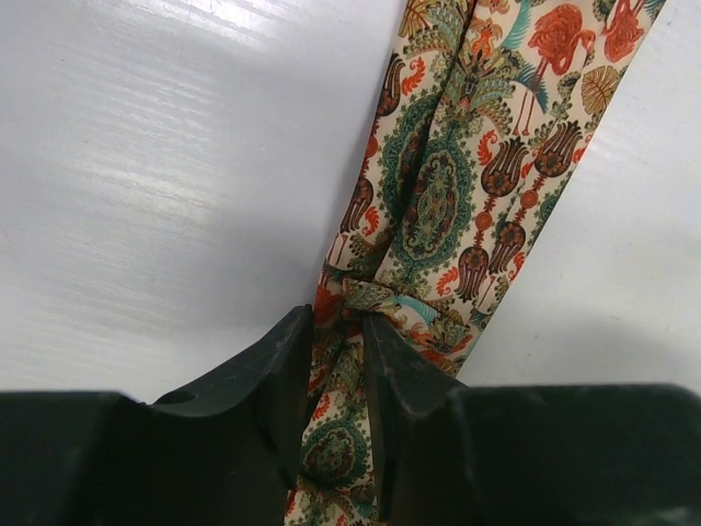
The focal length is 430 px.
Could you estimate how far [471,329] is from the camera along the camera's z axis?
159mm

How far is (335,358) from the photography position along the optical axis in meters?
0.163

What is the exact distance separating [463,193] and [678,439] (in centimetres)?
11.3

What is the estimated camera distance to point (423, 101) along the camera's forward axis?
129 millimetres

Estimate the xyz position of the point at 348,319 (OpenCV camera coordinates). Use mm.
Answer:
(-2, 18, 154)

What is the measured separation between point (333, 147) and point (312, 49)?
2.8 cm

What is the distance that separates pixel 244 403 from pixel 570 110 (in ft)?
0.426

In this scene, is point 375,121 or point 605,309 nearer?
point 375,121

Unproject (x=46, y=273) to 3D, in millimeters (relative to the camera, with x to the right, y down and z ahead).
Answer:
(-99, 1, 137)

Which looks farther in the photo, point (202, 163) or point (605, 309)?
point (605, 309)

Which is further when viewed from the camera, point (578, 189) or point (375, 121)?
point (578, 189)

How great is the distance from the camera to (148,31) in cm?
11.5

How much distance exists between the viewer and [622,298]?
6.75 inches

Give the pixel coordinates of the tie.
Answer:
(444, 186)

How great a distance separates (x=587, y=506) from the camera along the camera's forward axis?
0.095ft

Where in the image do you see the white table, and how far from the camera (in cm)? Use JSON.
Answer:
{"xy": [164, 164], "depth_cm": 12.9}

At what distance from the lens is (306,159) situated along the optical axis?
0.134 meters

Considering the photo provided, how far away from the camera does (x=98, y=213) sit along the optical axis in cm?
13.2

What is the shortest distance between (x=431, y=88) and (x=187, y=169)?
0.077 metres
